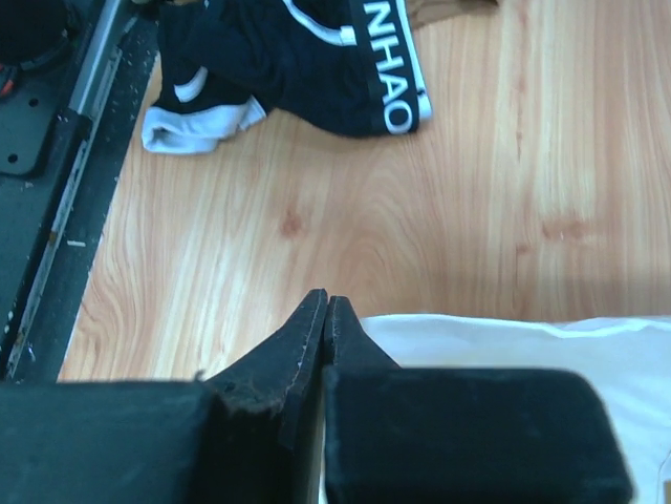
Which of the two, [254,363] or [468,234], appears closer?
[254,363]

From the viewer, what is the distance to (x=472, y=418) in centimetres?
3.2

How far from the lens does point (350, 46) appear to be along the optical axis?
277 millimetres

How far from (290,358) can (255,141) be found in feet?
0.749

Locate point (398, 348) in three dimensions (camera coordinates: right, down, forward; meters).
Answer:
(0.035, 0.053, 0.248)

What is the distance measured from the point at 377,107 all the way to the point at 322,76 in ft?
0.133

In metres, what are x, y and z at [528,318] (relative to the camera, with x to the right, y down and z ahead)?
(0.113, 0.039, 0.260)

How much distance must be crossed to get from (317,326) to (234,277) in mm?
172

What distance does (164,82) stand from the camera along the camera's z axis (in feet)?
0.946

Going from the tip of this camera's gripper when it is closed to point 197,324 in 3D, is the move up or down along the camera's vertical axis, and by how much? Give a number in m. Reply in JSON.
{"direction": "down", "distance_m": 0.025}

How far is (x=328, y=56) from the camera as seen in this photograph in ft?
0.933

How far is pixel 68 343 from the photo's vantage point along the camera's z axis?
275mm

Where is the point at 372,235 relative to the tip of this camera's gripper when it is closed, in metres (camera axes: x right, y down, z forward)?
(0.025, -0.027, 0.126)

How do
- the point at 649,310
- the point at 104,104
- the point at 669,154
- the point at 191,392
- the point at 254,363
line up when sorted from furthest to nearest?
the point at 104,104
the point at 669,154
the point at 649,310
the point at 254,363
the point at 191,392

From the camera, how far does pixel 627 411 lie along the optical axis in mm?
236

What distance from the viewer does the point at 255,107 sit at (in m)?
0.290

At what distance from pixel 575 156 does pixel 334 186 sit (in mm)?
156

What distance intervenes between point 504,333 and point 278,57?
0.203 m

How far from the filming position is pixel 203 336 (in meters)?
0.263

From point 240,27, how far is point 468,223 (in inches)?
7.06

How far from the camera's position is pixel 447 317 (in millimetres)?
249

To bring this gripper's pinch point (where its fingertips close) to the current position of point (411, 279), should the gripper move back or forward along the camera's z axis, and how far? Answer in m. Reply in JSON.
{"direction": "forward", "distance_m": 0.118}

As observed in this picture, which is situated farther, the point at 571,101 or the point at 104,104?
the point at 104,104

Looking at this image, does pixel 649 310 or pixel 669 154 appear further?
pixel 669 154

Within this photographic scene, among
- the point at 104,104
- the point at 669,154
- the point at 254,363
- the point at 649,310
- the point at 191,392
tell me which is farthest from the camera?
the point at 104,104

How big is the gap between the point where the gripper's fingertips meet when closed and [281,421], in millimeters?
95

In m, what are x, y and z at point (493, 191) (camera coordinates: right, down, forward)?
(0.099, -0.038, 0.280)
